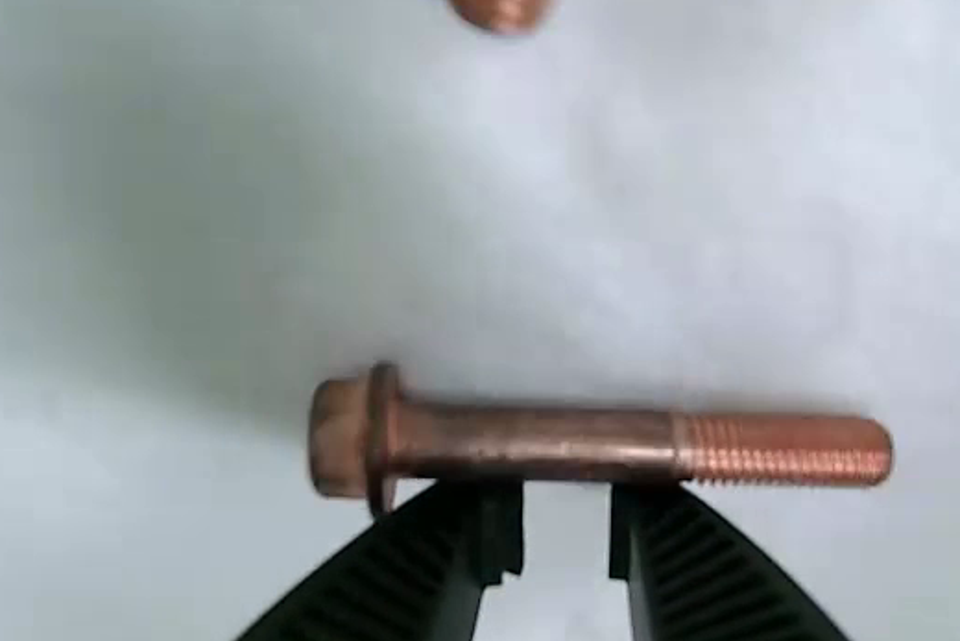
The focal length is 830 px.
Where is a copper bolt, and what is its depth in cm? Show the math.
Location: (595, 446)
Edge pixels: (309, 438), (890, 438)
Apparent size = 890 - 309 = 581 px
True size ≈ 8.2 cm
Distance = focal length * true size / apparent size = 830 * 8.2 / 581 = 11.7 cm
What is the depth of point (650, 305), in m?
0.110
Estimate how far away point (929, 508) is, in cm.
13.5
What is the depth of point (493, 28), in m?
0.086
